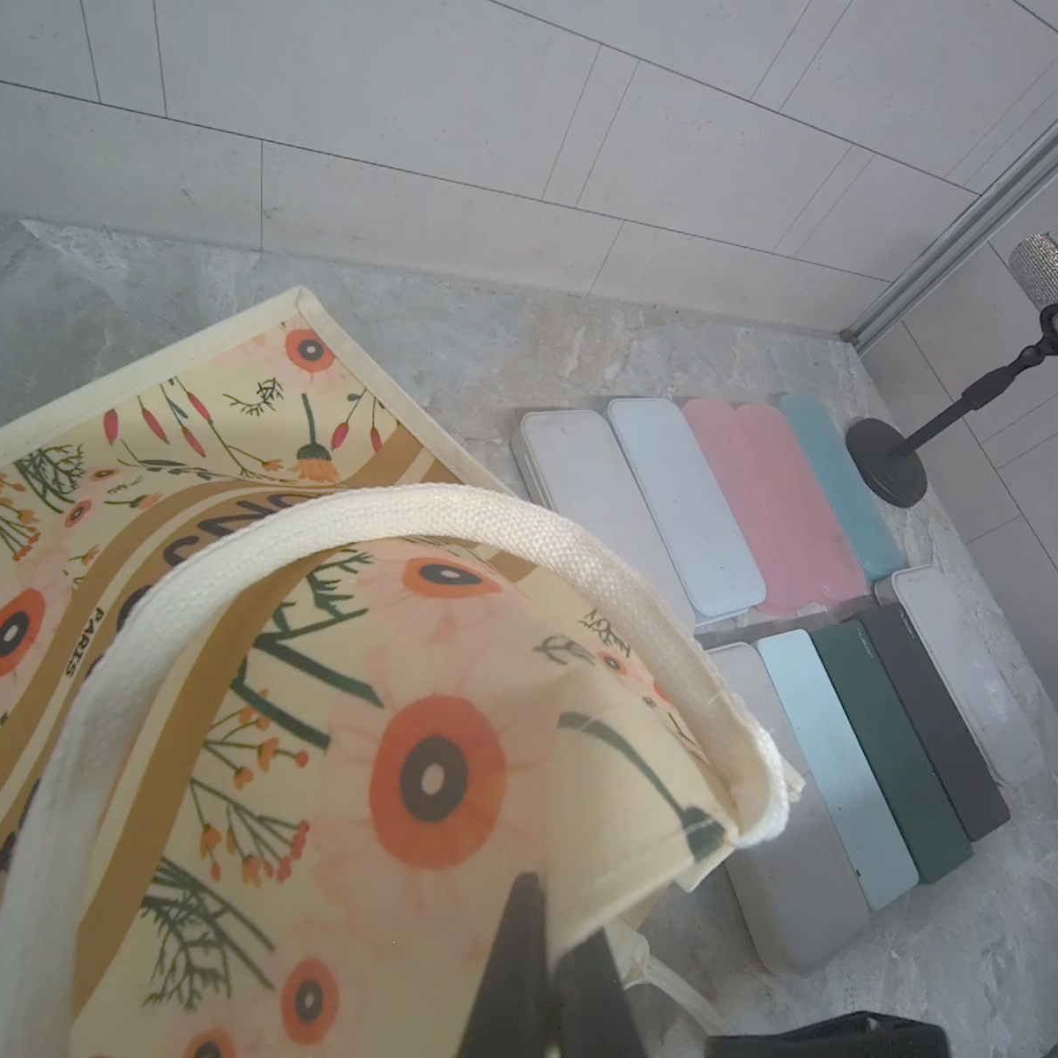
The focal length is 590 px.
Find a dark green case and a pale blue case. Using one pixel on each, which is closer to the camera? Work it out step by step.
Dark green case: at (912, 791), depth ≈ 49.0 cm
Pale blue case: at (877, 548), depth ≈ 63.4 cm
Depths: 49.0 < 63.4
Answer: dark green case
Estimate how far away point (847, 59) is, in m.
0.507
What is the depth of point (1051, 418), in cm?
70.2
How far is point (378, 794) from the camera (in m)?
0.140
